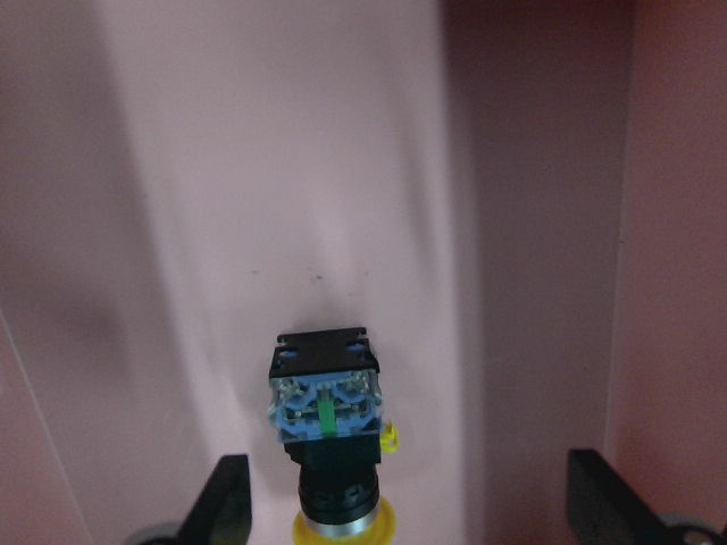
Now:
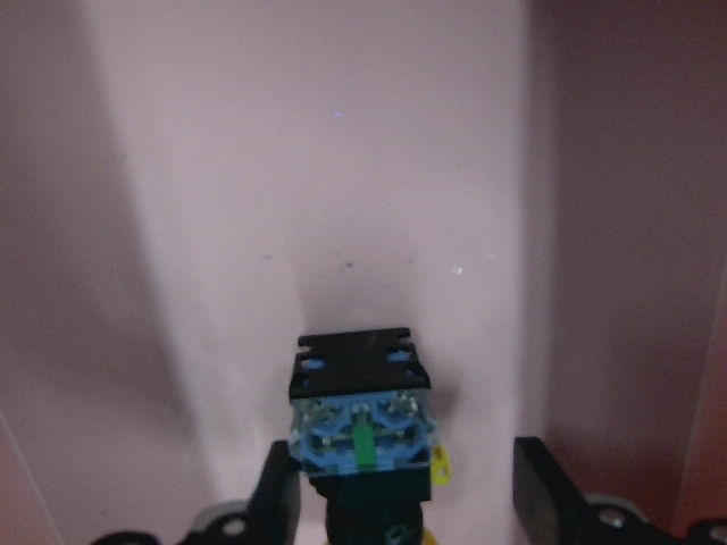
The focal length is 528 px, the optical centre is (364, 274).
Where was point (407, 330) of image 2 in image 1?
[364, 329]
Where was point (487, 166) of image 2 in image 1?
[423, 202]
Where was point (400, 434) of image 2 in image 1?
[355, 407]
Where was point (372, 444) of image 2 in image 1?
[333, 415]
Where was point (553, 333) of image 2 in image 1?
[482, 333]
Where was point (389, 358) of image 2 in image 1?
[347, 348]
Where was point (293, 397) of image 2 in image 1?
[272, 377]
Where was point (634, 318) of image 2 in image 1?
[546, 321]
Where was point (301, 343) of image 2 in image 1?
[280, 340]
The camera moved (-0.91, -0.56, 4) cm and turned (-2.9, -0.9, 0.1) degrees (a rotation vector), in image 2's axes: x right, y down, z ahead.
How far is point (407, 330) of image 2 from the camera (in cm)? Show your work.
In image 1: (364, 329)
Lens distortion: small
Corrected for the turn = (364, 329) rotated by (2.9, 0.9, -0.1) degrees = (372, 302)
Parallax in x = 372 - 407 = -35 px
Pixels from centre = 372 - 364 = 8 px
Depth = (focal length × move right - pixels from centre × move ahead) / parallax = (528 × (-0.91) - 8 × 4) / (-35) = (-480.48 - 32) / (-35) = -512.48 / (-35) = 14.6 cm
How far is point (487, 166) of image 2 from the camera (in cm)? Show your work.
In image 1: (423, 202)
Lens distortion: small
Corrected for the turn = (423, 202) rotated by (2.9, 0.9, -0.1) degrees = (432, 174)
Parallax in x = 432 - 487 = -55 px
Pixels from centre = 432 - 364 = 68 px
Depth = (focal length × move right - pixels from centre × move ahead) / parallax = (528 × (-0.91) - 68 × 4) / (-55) = (-480.48 - 272) / (-55) = -752.48 / (-55) = 13.7 cm
